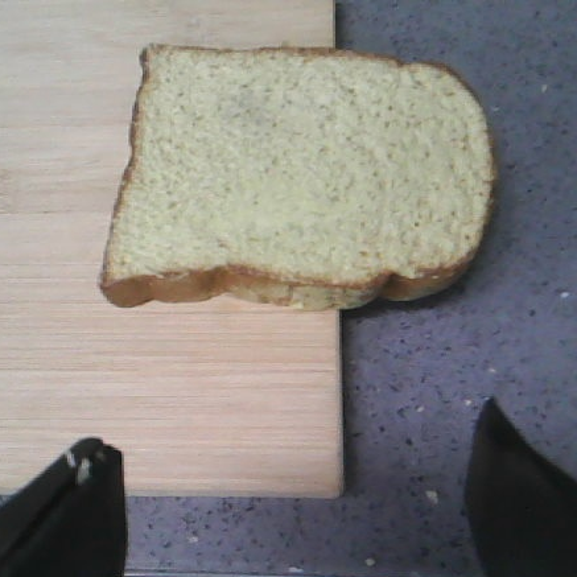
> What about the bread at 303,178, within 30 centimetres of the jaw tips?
yes
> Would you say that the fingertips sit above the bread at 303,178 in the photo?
no
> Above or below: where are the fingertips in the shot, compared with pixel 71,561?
above
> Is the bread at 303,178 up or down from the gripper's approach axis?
up
